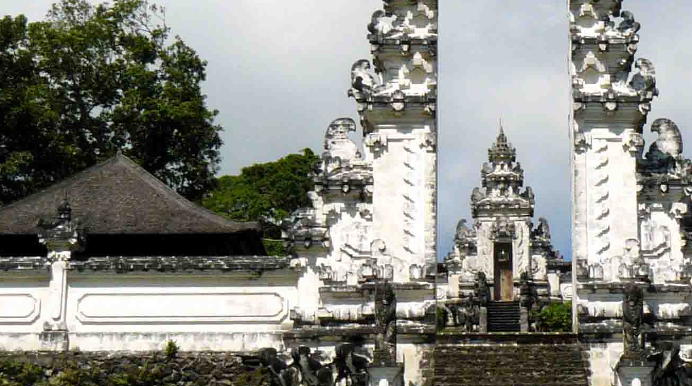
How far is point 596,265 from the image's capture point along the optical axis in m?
20.8

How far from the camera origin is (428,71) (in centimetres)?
2194

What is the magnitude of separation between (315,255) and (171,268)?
2.00 meters

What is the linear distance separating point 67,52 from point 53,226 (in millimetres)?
14844

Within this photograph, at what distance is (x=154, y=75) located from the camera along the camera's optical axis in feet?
119

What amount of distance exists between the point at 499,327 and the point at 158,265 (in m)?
10.9

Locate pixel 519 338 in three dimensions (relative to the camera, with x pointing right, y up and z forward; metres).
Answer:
(2.43, -2.04, 20.51)

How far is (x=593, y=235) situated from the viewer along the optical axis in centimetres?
2098

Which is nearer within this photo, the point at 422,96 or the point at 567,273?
the point at 422,96

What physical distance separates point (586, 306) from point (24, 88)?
16188 millimetres

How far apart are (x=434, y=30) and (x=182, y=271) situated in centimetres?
518

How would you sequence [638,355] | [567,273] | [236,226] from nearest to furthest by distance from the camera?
[638,355], [236,226], [567,273]

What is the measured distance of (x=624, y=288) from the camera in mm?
20430

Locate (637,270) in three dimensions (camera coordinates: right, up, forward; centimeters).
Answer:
(413, -110, 2053)

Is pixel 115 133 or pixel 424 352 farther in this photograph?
pixel 115 133

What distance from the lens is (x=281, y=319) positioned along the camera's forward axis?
2092 centimetres

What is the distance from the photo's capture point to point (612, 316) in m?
20.5

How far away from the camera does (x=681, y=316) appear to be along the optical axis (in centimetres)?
2028

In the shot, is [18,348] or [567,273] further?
[567,273]

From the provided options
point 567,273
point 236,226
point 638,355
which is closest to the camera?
point 638,355

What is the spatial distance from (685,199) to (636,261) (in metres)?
1.25

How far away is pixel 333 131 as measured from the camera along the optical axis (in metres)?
21.8

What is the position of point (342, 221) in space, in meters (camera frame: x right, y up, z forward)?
(-0.05, -0.41, 21.25)
